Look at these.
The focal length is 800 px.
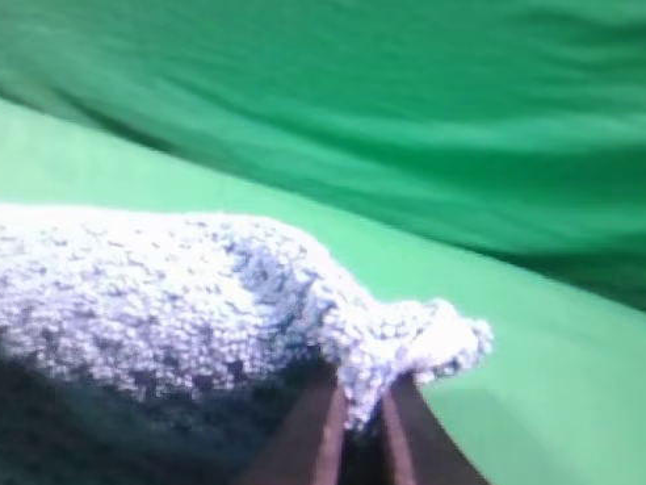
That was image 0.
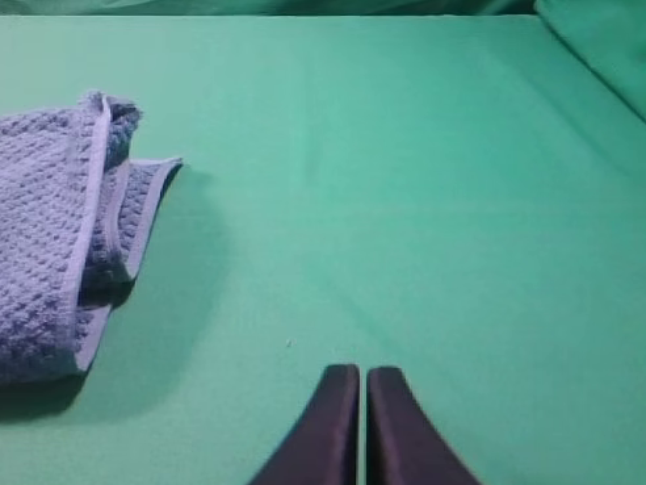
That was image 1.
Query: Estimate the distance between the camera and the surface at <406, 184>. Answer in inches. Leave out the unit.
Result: 18.7
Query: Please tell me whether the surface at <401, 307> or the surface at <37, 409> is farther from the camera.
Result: surface at <401, 307>
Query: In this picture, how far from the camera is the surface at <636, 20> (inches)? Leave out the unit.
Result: 22.1
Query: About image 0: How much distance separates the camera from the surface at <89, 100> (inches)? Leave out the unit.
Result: 25.4
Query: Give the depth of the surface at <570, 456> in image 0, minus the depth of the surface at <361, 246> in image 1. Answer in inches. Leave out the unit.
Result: 3.3
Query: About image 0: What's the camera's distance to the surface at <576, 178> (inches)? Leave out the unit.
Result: 21.6
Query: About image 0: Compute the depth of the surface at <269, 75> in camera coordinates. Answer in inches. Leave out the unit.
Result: 22.6
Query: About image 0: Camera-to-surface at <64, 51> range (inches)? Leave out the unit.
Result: 24.6
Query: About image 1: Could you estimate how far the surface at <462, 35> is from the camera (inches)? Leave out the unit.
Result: 26.8
